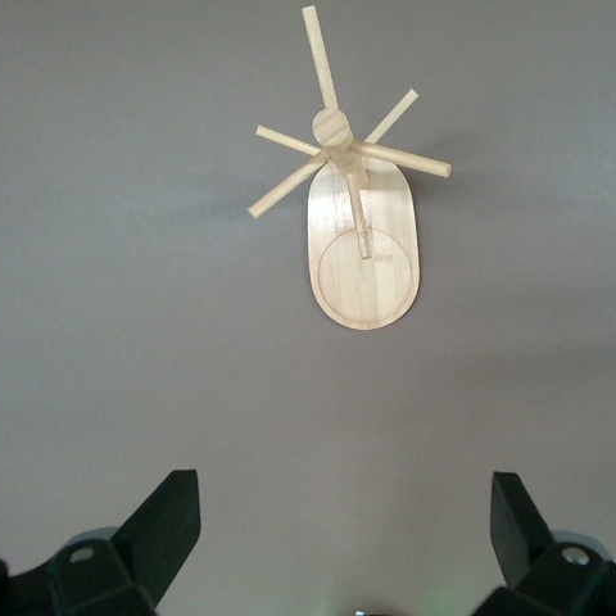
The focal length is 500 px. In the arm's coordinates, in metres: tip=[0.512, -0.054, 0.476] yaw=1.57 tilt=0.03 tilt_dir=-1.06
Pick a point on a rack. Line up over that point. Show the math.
Rack: pixel (361, 244)
Going straight down, the gripper lands at: (379, 323)
Error right in the picture ≈ -0.011 m
Error up in the picture ≈ 0.094 m
Picture right, in the arm's axes = (cos(yaw), sin(yaw)) = (cos(1.57), sin(1.57)) = (0.001, 1.000)
Picture up, in the arm's axes = (-sin(yaw), cos(yaw)) = (-1.000, 0.001)
Move = error right * picture right + error up * picture up = -0.011 * (0.001, 1.000) + 0.094 * (-1.000, 0.001) = (-0.094, -0.011) m
Goal = tip + move = (0.512, -0.054) + (-0.094, -0.011) = (0.418, -0.065) m
Distance to move = sqrt((-0.094)^2 + (-0.011)^2) = 0.095 m
Lined up before the move (within 0.02 m)? 0.095 >= 0.02, so no
